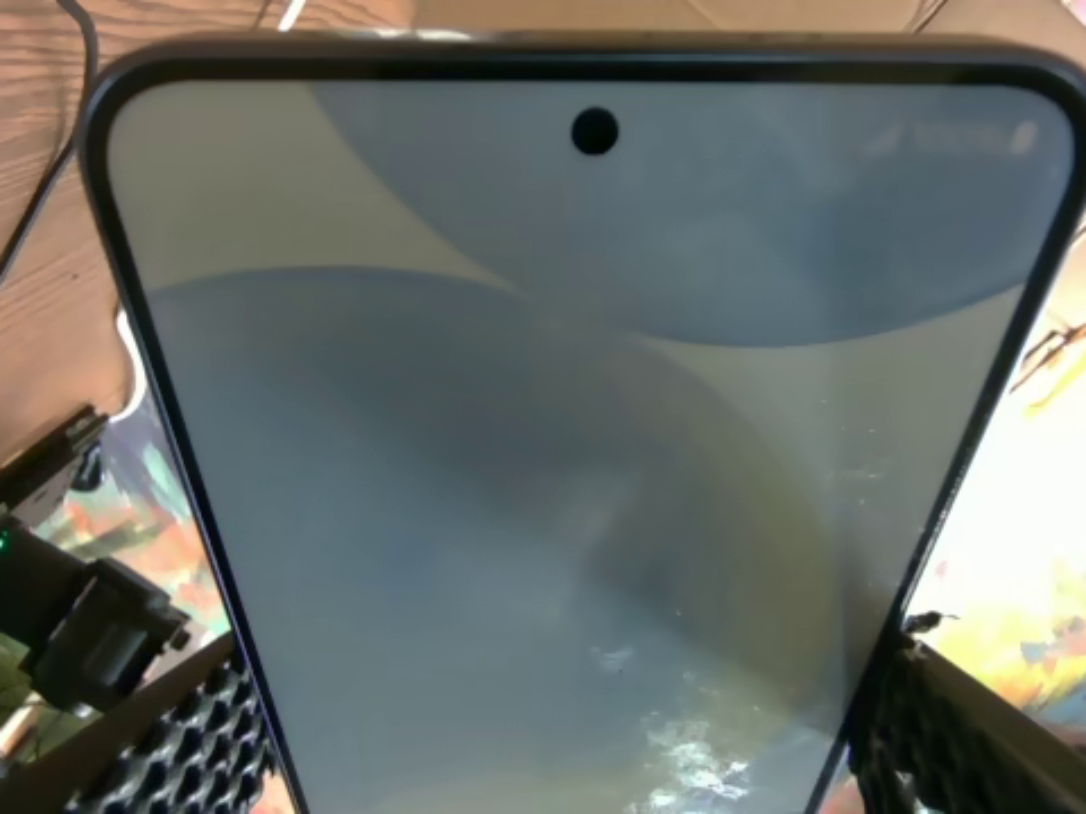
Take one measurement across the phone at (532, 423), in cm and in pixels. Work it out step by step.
Physical size ~ 7.7 cm
Edge pixels: (164, 423), (987, 423)
Apparent size = 987 - 164 = 823 px
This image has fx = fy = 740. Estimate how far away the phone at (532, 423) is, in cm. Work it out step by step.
Distance = focal length * physical size / apparent size = 740 * 7.7 / 823 = 6.9 cm
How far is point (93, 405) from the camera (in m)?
0.605
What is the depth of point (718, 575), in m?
0.078
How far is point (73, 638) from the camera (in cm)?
45.1
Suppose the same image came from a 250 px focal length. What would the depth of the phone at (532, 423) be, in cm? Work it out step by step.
Distance = focal length * physical size / apparent size = 250 * 7.7 / 823 = 2.3 cm
